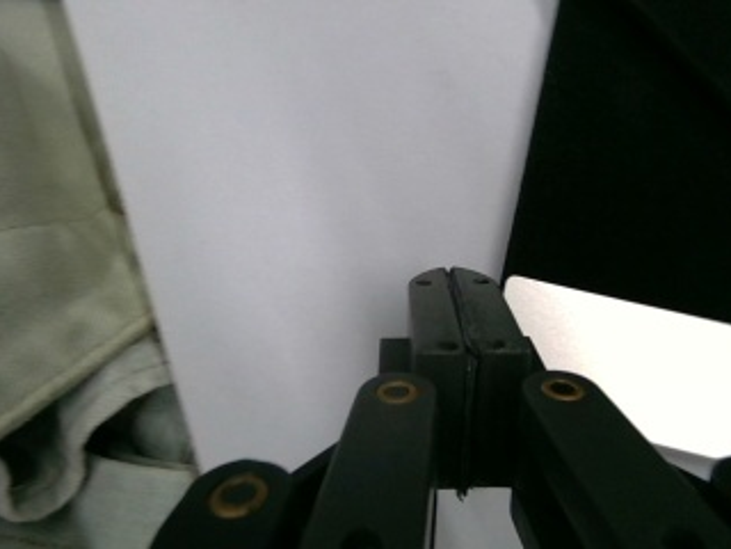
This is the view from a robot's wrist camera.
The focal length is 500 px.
What's the depth of the surface at (309, 250) in this frame (centimeters)? Format: JSON
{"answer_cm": 11.8}
Does the surface at (702, 40) lie farther from the camera than the surface at (26, 120)? Format: JSON
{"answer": false}
Which of the surface at (307, 40) or the surface at (535, 307) is the shorter distance from the camera? Format: JSON
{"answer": "surface at (535, 307)"}
What's the distance to the surface at (702, 213) from the camera position (centimeters)? Format: JSON
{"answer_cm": 11.1}
Tell me how far it is between the surface at (309, 250) and the surface at (307, 40). Give it in centimeters. Format: JSON
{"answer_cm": 5.7}
Guess how far the surface at (375, 319) is from the lens. Give it in centimeters. Format: JSON
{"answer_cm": 11.3}
